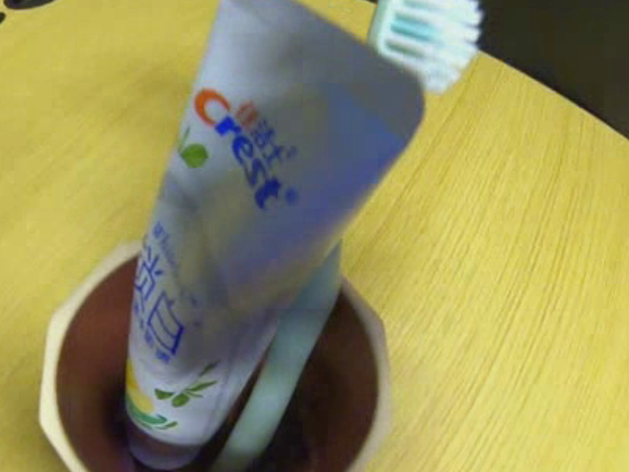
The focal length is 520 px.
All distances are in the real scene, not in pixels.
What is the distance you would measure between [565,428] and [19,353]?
27.6 cm

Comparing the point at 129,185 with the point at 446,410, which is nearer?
the point at 446,410

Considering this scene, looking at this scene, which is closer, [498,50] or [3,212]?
[3,212]

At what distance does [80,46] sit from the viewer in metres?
0.304

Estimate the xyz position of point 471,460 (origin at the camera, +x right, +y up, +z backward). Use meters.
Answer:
(0.079, -0.114, -0.208)

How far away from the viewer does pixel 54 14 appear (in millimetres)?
321

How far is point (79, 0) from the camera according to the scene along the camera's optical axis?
333 millimetres

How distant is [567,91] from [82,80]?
0.345 meters

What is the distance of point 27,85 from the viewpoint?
28.0 cm

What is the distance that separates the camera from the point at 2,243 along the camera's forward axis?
8.79 inches

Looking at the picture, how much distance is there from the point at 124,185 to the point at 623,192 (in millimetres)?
328

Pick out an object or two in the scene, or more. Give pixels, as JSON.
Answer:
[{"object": "toothbrush", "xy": [425, 27]}, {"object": "white toothpaste tube", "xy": [264, 209]}, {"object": "beige cup", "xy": [79, 444]}]

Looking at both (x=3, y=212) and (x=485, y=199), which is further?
(x=485, y=199)

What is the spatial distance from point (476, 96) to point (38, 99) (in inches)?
11.35

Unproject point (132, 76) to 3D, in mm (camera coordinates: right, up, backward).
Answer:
(-110, 119, -293)

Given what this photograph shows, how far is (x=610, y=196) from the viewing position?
0.306 m

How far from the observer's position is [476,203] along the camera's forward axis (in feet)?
0.919

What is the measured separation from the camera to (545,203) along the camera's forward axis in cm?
29.1
